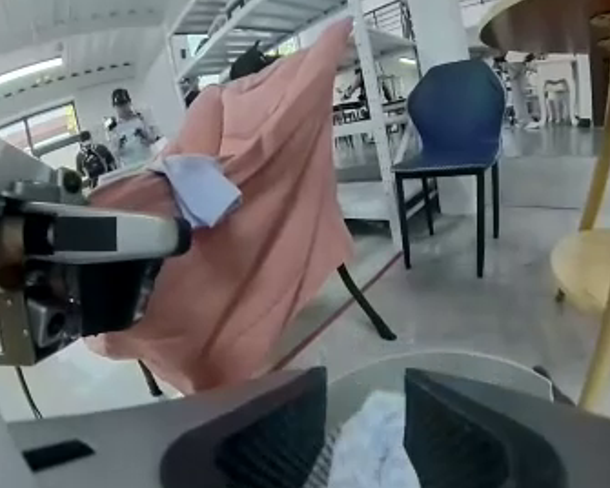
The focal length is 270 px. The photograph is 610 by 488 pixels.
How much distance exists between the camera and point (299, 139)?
438mm

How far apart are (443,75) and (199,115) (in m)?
1.029

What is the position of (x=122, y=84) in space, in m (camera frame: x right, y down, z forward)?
(-3.365, -2.751, 4.268)

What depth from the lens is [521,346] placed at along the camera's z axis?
1.850ft

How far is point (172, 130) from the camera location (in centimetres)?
500.9

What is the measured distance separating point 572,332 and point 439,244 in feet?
2.321

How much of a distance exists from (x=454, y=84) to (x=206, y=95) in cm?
101.2

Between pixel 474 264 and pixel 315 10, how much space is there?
1832mm

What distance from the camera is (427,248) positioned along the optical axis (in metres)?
1.180

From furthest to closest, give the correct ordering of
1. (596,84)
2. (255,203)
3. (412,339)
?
(596,84), (412,339), (255,203)

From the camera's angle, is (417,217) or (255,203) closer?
(255,203)

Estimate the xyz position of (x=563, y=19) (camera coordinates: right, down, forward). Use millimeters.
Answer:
(297, -280, 182)

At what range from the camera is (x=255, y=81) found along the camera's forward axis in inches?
29.01

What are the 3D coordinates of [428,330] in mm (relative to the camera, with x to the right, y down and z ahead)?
(360, 263, 749)

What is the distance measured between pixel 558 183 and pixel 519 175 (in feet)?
0.707

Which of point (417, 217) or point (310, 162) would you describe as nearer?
point (310, 162)

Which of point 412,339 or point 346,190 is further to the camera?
point 346,190

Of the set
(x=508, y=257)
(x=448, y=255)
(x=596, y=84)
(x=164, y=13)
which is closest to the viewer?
(x=508, y=257)

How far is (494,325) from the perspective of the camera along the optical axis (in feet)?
2.191

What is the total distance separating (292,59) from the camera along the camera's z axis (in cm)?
66.0

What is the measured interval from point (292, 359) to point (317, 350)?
3.37 inches

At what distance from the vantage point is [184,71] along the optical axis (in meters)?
2.054

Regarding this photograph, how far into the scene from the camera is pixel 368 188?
1.810m
